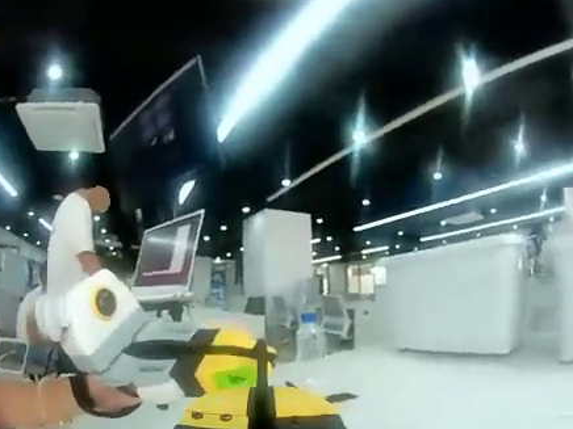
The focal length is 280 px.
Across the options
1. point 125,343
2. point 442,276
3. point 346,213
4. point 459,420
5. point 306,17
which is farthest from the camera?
point 346,213

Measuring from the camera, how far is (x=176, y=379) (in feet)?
0.492

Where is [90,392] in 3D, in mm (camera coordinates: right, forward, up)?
(-168, 155, -147)

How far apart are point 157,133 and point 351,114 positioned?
106.00 inches

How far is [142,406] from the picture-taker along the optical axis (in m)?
0.310

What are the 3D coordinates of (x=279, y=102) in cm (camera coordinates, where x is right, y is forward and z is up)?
(-6.6, 293.1, 125.1)

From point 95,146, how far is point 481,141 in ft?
15.645

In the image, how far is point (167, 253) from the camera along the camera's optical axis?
80.4 cm

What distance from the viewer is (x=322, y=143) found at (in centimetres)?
363.4

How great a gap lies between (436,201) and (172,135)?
4869 millimetres

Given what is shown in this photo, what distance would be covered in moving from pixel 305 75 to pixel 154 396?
9.367ft

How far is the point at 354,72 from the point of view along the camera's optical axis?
8.059ft

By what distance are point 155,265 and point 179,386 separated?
0.761 m

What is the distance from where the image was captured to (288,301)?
4.360 meters

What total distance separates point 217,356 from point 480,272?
0.593 metres

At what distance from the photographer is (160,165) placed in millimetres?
837

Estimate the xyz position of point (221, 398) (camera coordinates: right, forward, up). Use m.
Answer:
(-0.022, 0.079, -0.063)

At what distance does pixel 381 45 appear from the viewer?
81.07 inches

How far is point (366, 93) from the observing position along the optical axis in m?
2.710

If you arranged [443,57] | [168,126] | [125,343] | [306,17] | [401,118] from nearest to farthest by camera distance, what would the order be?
[125,343] → [168,126] → [306,17] → [443,57] → [401,118]

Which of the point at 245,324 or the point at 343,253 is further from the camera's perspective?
the point at 343,253

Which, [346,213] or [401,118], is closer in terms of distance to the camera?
[401,118]
